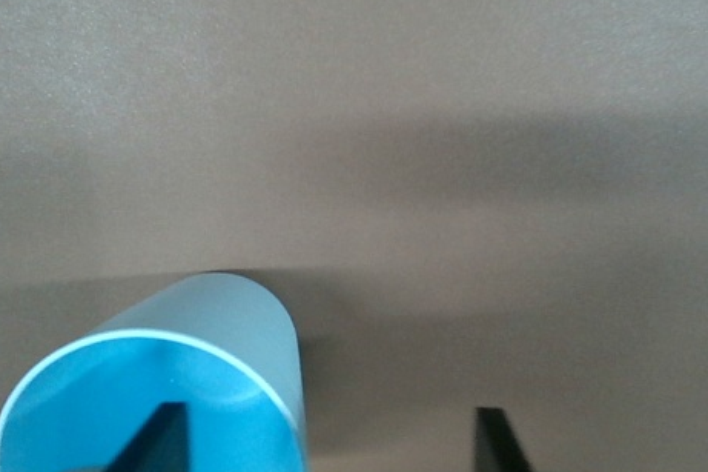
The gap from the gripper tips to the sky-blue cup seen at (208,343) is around 5.0 centimeters.
